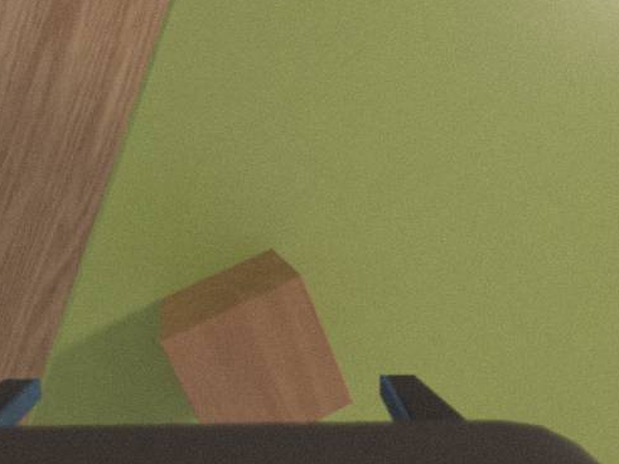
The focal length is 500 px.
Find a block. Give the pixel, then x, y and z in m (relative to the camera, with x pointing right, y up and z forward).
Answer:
(252, 347), at (-0.017, -0.035, 0.150)

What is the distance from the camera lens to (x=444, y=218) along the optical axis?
21.3 cm

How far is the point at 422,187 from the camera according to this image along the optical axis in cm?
20.8

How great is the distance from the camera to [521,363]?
235 mm

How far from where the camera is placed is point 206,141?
181mm

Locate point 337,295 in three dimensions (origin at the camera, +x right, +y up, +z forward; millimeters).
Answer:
(11, -26, 205)

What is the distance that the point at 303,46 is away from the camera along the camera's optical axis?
0.610 feet

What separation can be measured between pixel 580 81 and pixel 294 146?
0.130 meters

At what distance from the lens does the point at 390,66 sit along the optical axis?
7.74 inches

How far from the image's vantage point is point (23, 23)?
963 millimetres

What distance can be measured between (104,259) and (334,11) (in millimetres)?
126

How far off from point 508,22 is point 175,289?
0.171 meters

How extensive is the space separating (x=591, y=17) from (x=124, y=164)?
0.664 feet

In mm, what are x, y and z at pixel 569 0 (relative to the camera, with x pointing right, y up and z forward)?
(108, 96, 214)

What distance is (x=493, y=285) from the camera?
0.738 ft
